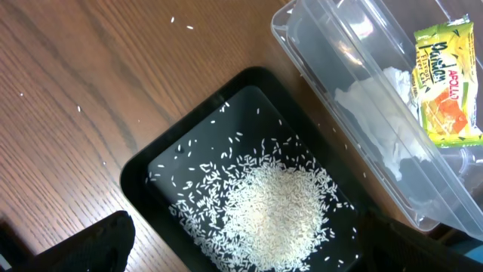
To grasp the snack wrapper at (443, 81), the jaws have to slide right.
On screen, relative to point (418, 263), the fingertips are higher.
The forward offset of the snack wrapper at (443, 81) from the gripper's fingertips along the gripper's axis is 18.7 cm.
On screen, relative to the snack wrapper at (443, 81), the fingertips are lower.
